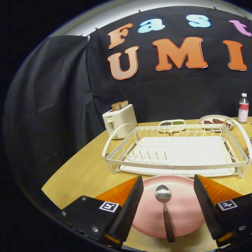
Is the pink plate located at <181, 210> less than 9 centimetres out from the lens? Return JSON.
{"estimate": false}
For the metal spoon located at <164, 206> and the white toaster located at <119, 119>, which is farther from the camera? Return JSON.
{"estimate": "white toaster"}
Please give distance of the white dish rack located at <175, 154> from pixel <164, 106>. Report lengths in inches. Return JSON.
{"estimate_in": 19.2}
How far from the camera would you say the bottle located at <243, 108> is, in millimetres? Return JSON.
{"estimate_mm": 333}
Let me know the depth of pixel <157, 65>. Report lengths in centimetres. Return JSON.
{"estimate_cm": 64.1}
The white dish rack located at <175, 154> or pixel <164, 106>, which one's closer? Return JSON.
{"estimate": "white dish rack located at <175, 154>"}
